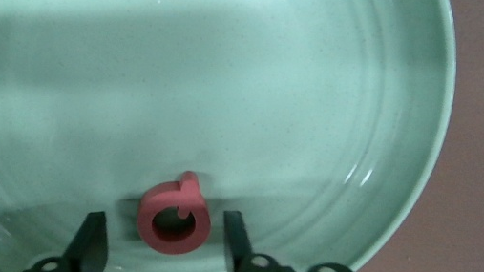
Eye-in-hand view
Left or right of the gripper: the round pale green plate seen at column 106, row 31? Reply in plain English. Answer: left
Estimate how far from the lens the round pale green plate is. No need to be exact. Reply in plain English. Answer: 14 centimeters from the camera.
